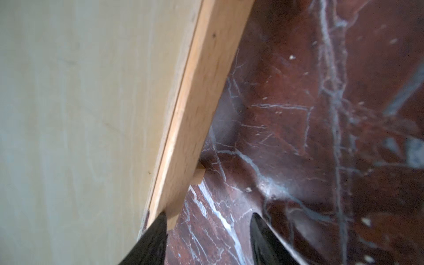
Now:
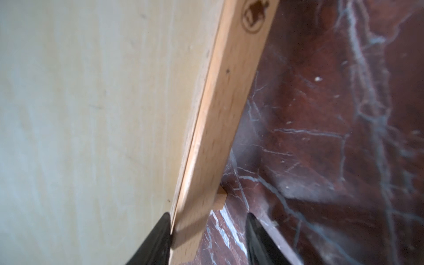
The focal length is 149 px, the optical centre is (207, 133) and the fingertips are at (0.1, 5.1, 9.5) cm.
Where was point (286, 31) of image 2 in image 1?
[266, 9]
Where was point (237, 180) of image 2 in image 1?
[216, 155]
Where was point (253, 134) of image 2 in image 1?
[232, 110]
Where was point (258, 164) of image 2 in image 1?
[235, 138]
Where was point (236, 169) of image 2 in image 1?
[215, 145]
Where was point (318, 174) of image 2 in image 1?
[287, 143]
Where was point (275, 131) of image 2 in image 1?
[252, 106]
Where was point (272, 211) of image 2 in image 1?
[247, 179]
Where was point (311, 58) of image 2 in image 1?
[287, 38]
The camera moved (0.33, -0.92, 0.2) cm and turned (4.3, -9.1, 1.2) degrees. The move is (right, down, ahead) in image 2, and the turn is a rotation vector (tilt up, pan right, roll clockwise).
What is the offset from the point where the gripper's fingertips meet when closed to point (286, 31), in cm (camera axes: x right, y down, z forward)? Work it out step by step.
Same point in image 1: (266, 9)
Lens distortion: small, but non-square pixels can throw off triangulation
Estimated depth ≈ 9.0 cm
Right of the camera ≈ 4.8 cm
Down from the camera ≈ -5.8 cm
From the fingertips = (right, down, depth) − fingertips = (4.8, -5.8, 9.0) − (0.1, 5.1, 9.5) = (4.7, -10.9, -0.5) cm
Is that point where the fingertips would close? no
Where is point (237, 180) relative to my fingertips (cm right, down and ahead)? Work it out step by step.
Same point in image 1: (216, 155)
Lens distortion: small, but non-square pixels can throw off triangulation
Estimated depth ≈ 12.2 cm
Right of the camera ≈ 2.5 cm
Down from the camera ≈ 3.6 cm
From the fingertips = (right, down, depth) − fingertips = (2.5, 3.6, 12.2) − (0.1, 5.1, 9.5) = (2.4, -1.5, 2.7) cm
Is that point where the fingertips would close? no
